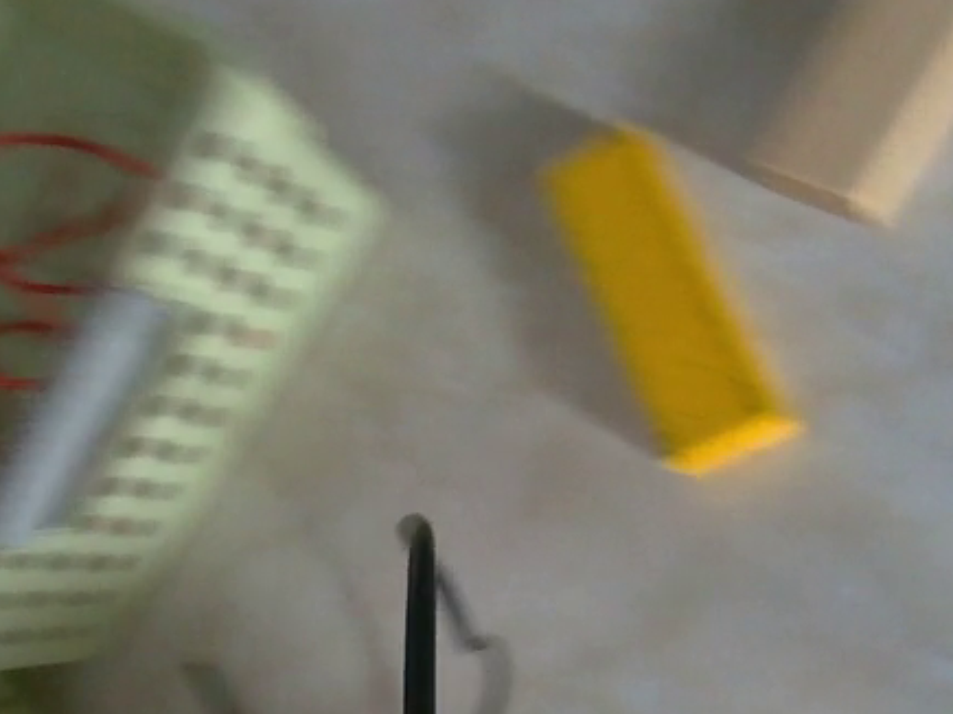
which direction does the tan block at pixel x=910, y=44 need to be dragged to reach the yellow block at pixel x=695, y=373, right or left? left
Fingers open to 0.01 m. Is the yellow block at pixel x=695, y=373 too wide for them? yes
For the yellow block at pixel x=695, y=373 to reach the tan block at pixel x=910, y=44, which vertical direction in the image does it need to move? up
